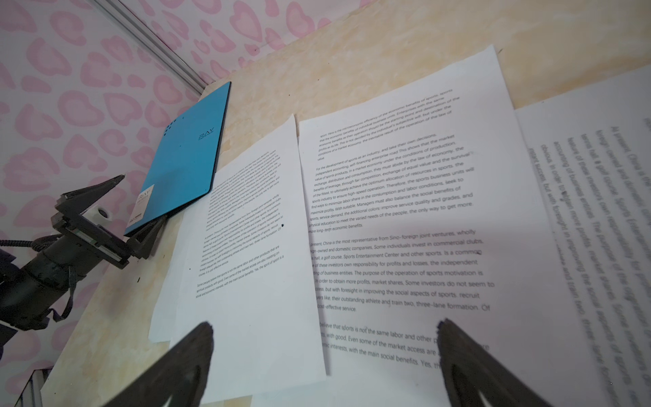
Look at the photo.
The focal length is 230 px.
Laterally, the page @ (247, 284) lies away from the gripper tips by 7.9 cm to the left.
To line up with the sheet @ (432, 245), the gripper must shift right.
